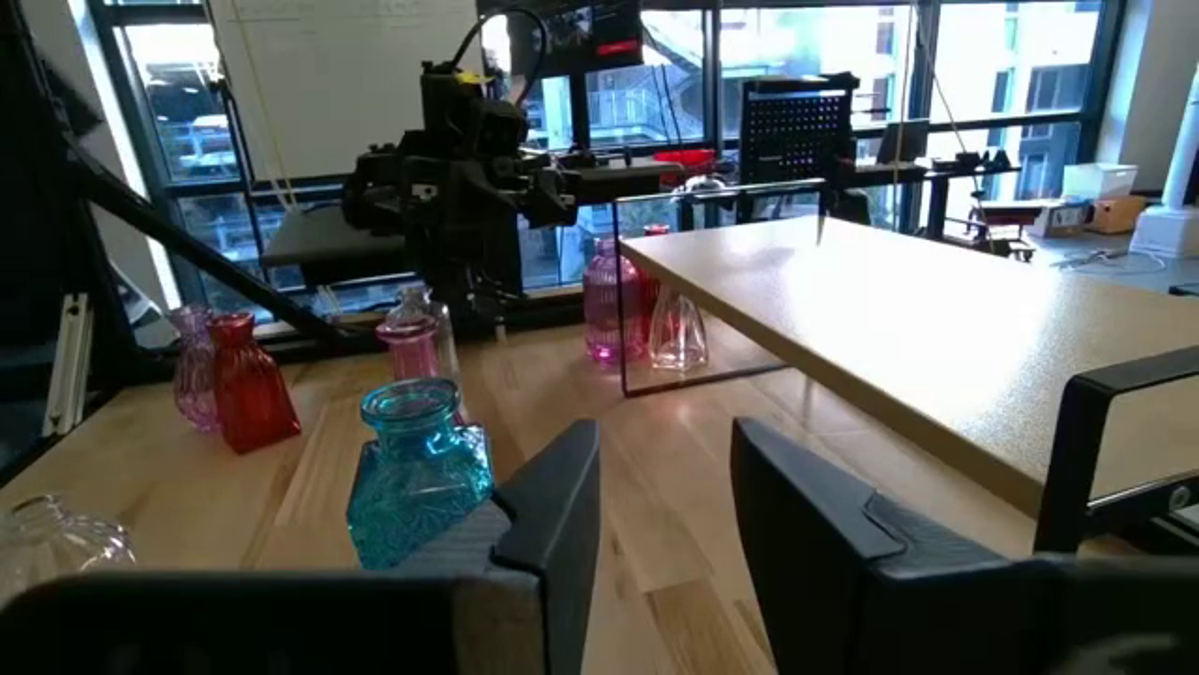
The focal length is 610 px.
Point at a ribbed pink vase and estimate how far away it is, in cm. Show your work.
Pixel: (190, 317)
Edges: (190, 306), (198, 427)
Apparent size = sqrt((198 - 190)^2 + (427 - 306)^2) = 121 px
Real size: about 10.9 cm
Distance = focal length * real size / apparent size = 610 * 10.9 / 121 = 55.0 cm
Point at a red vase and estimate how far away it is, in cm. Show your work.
Pixel: (255, 411)
Edges: (220, 318), (267, 445)
Apparent size = sqrt((267 - 220)^2 + (445 - 318)^2) = 135 px
Real size: about 11.3 cm
Distance = focal length * real size / apparent size = 610 * 11.3 / 135 = 51.1 cm
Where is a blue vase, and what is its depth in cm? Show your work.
Pixel: (422, 484)
Edges: (357, 479), (489, 462)
Apparent size = sqrt((489 - 357)^2 + (479 - 462)^2) = 133 px
Real size: about 6.0 cm
Distance = focal length * real size / apparent size = 610 * 6.0 / 133 = 27.5 cm
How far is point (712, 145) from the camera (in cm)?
373.5
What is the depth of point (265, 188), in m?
3.180
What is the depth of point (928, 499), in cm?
39.8
